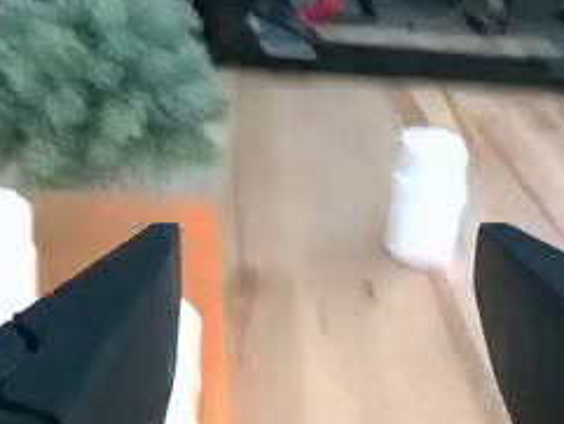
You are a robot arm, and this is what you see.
Moving the basket seen at (197, 268) over to the lone bottle seen at (427, 195) requires a horizontal shift in the frame to the right.
The answer for where the lone bottle seen at (427, 195) is vertically in the image relative to the basket seen at (197, 268) is up.
